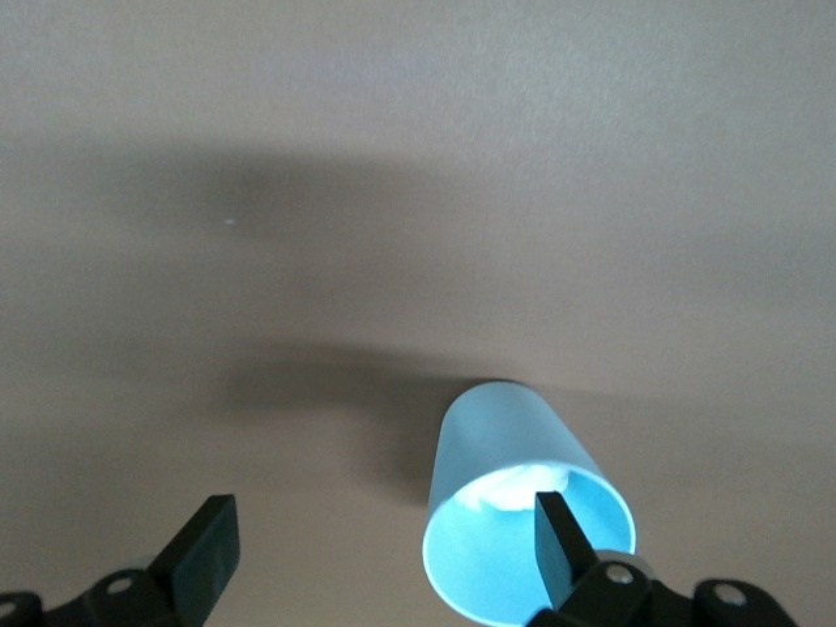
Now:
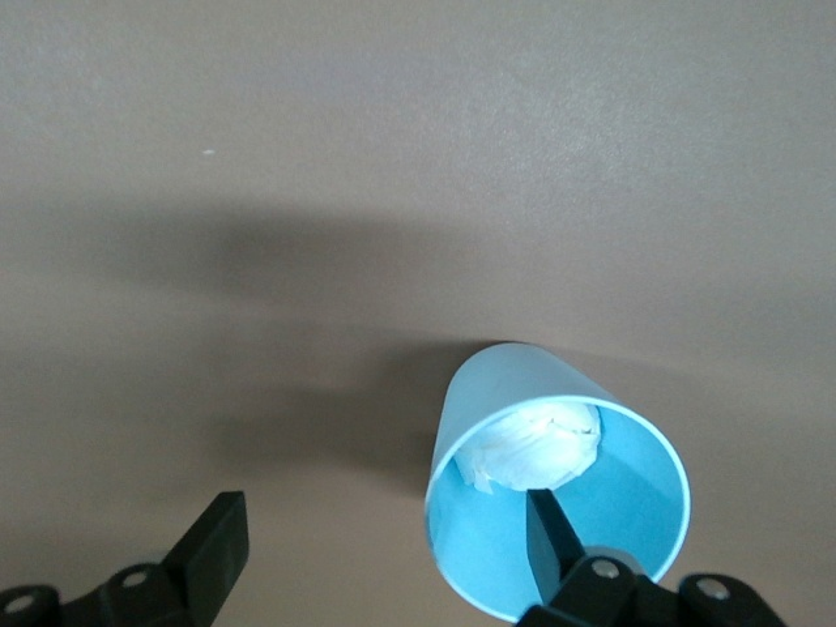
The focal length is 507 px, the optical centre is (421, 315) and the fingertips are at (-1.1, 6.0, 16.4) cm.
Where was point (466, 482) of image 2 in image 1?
[459, 504]
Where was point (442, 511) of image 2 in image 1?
[439, 536]
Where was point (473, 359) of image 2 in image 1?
[467, 396]
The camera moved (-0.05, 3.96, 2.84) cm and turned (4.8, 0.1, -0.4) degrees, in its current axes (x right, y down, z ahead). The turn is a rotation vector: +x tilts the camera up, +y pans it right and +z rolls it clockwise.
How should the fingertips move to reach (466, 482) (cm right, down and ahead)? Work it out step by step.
Same point in image 1: (459, 504)
Lens distortion: small
Without the rotation = (459, 504) rotated by (-4.8, -0.1, 0.4) degrees = (458, 554)
Disparity in y = 554 - 482 = 72 px
Pixels from centre = 554 - 315 = 239 px
Depth = (focal length * move down - pixels from centre * move ahead) / disparity = (507 * 3.96 - 239 * 2.84) / 72 = (2007.72 - 678.76) / 72 = 1328.96 / 72 = 18.5 cm
Right of the camera = (x - centre x) * depth / focal length = (466 - 421) * 18.5 / 507 = 1.6 cm
Down from the camera = (y - centre y) * depth / focal length = (482 - 315) * 18.5 / 507 = 6.1 cm
Offset = (right, down, depth) - fingertips = (1.6, 6.1, 18.5) - (-1.1, 6.0, 16.4) = (2.7, 0.1, 2.1) cm
Between the fingers? no
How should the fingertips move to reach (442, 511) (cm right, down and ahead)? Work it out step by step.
Same point in image 1: (439, 536)
Lens distortion: small
Without the rotation = (439, 536) rotated by (-4.8, -0.1, 0.4) degrees = (437, 589)
Disparity in y = 589 - 511 = 78 px
Pixels from centre = 589 - 315 = 274 px
Depth = (focal length * move down - pixels from centre * move ahead) / disparity = (507 * 3.96 - 274 * 2.84) / 78 = (2007.72 - 778.16) / 78 = 1229.56 / 78 = 15.8 cm
Right of the camera = (x - centre x) * depth / focal length = (442 - 421) * 15.8 / 507 = 0.7 cm
Down from the camera = (y - centre y) * depth / focal length = (511 - 315) * 15.8 / 507 = 6.1 cm
Offset = (right, down, depth) - fingertips = (0.7, 6.1, 15.8) - (-1.1, 6.0, 16.4) = (1.8, 0.1, -0.6) cm
Between the fingers? yes
